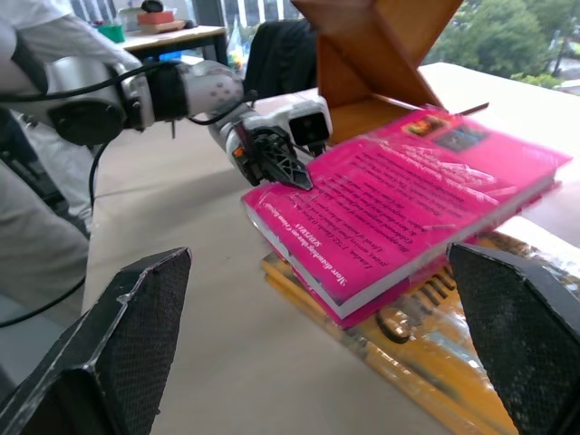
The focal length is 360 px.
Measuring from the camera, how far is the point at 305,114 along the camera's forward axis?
1.219ft

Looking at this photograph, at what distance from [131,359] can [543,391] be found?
75 millimetres

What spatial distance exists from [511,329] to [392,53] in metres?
0.44

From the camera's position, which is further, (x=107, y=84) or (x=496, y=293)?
(x=107, y=84)

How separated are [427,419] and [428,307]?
6.3 cm

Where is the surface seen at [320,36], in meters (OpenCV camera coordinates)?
(0.051, -0.269, 0.527)

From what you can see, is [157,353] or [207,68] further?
[207,68]

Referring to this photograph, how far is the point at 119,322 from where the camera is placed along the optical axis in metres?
0.06

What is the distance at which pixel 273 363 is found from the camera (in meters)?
0.23

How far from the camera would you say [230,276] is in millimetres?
305

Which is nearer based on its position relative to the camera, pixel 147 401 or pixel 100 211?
pixel 147 401

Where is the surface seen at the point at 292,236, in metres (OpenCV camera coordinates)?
(0.005, 0.014, 0.255)

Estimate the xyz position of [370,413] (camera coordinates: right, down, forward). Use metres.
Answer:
(0.047, 0.110, 0.199)

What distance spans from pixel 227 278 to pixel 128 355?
24.1 cm

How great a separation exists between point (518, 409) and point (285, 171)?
258 mm

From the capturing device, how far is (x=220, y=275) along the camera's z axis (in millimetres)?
309

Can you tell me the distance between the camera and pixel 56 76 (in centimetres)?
32.3

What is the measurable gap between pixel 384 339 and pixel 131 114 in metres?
0.32

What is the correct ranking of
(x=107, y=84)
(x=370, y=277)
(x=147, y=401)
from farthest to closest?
(x=107, y=84) → (x=370, y=277) → (x=147, y=401)

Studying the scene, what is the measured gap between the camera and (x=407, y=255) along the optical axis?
0.22 m

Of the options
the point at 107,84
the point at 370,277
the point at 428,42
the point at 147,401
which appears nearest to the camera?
the point at 147,401

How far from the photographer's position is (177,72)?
37.5 cm

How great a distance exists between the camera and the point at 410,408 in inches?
7.82
